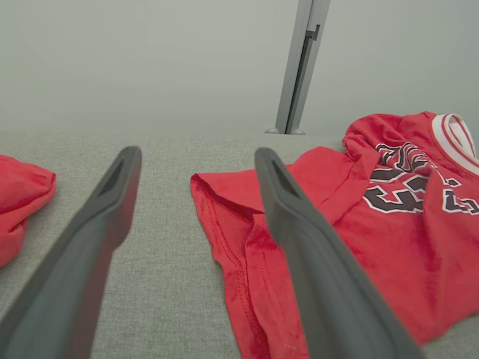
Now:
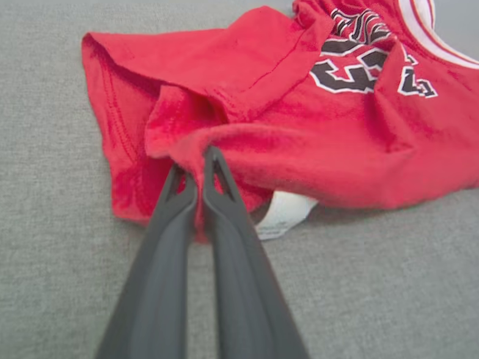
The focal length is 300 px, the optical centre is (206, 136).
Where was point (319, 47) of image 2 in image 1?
[368, 176]
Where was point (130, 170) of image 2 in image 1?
[235, 271]
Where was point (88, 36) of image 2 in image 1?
[195, 175]
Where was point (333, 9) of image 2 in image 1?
[378, 143]
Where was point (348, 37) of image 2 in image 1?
[393, 166]
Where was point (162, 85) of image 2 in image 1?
[253, 213]
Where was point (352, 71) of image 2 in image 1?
[399, 195]
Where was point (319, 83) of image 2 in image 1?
[371, 206]
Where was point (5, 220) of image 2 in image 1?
[155, 301]
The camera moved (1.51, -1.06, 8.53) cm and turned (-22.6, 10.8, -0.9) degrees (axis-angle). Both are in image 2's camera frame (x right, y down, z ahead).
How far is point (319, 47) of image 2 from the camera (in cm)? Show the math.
Match in image 1: (368, 176)
Lens distortion: small
Corrected for the turn = (368, 176) rotated by (22.6, -10.8, 0.9) degrees = (304, 59)
Shift in x = 304 - 319 = -15 px
Pixels from centre = 304 - 206 = 98 px
Depth = (focal length * move right - pixels from centre * move ahead) / shift = (300 * 1.51 - 98 * 8.53) / (-15) = (453 - 835.94) / (-15) = -382.94 / (-15) = 25.5 cm
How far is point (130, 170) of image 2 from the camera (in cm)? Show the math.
Match in image 1: (235, 271)
Lens distortion: small
Corrected for the turn = (235, 271) rotated by (22.6, -10.8, 0.9) degrees = (176, 144)
Shift in x = 176 - 130 = 46 px
Pixels from centre = 176 - 206 = -30 px
Depth = (focal length * move right - pixels from centre * move ahead) / shift = (300 * 1.51 - (-30) * 8.53) / 46 = (453 - (-255.9)) / 46 = 708.9 / 46 = 15.4 cm
